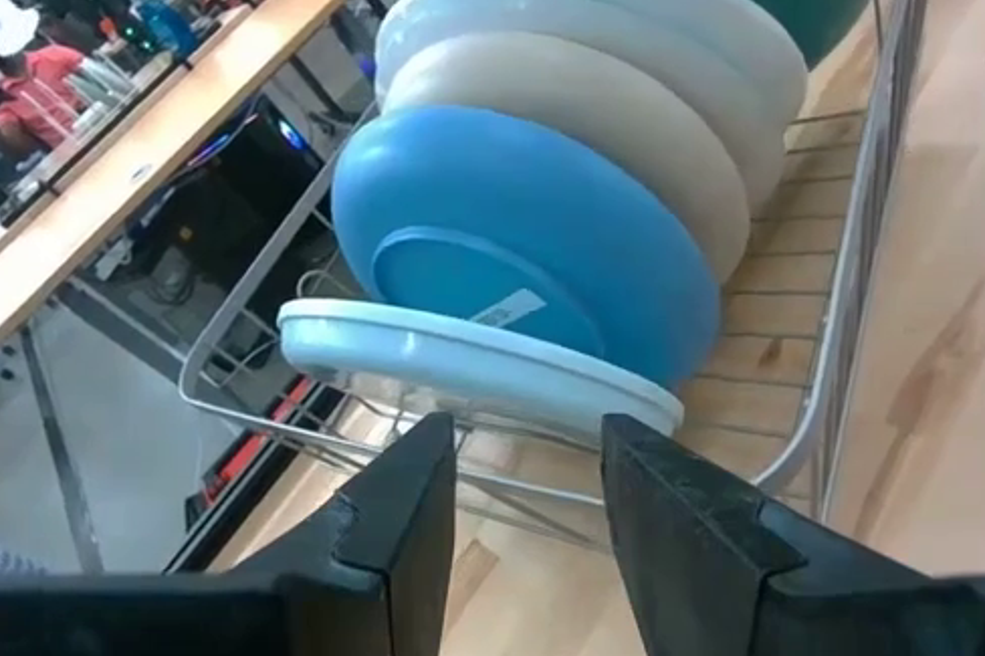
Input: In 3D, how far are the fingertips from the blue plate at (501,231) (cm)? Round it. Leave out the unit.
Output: 15
